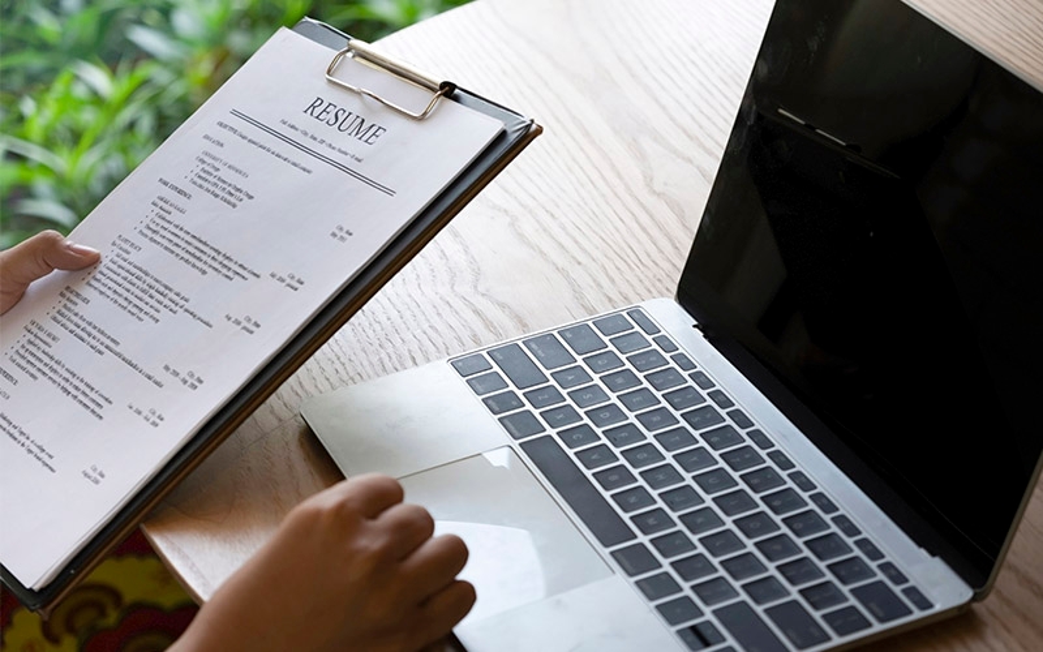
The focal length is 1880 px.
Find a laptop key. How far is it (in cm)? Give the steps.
Pixel: (578, 490)
Opposite edges: (531, 440), (622, 541)
Size in pixels = √((622 - 531)² + (541 - 440)²) = 136 px
Actual size ≈ 8.6 cm
Distance from the camera = focal length × actual size / size in pixels = 1880 × 8.6 / 136 = 118.9 cm
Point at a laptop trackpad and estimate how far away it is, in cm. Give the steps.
Pixel: (505, 531)
Opposite edges: (432, 468), (572, 588)
Size in pixels = √((572 - 432)² + (588 - 468)²) = 184 px
Actual size ≈ 11.3 cm
Distance from the camera = focal length × actual size / size in pixels = 1880 × 11.3 / 184 = 115.5 cm
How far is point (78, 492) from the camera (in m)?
1.158
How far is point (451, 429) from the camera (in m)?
1.232
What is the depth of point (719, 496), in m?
1.176
